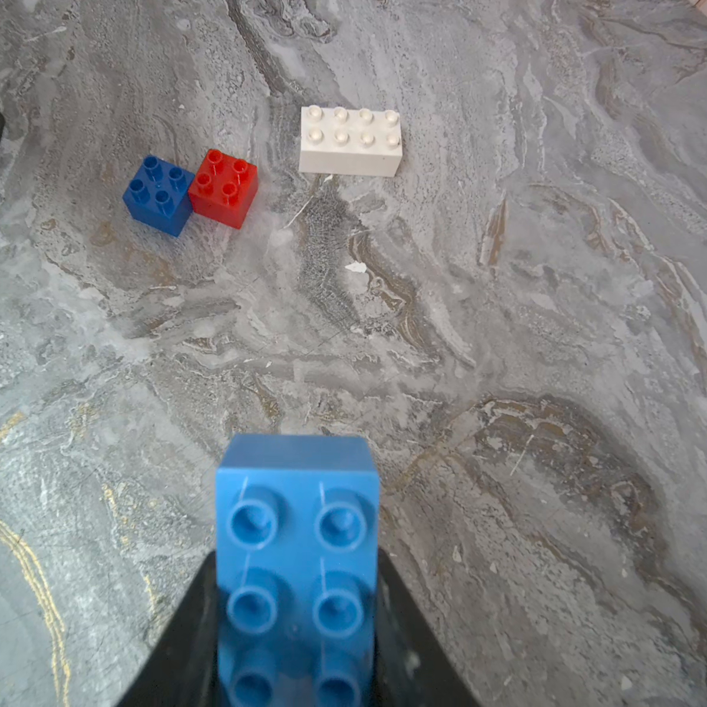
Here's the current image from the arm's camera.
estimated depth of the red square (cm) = 23
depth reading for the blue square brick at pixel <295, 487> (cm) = 8
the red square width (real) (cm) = 3
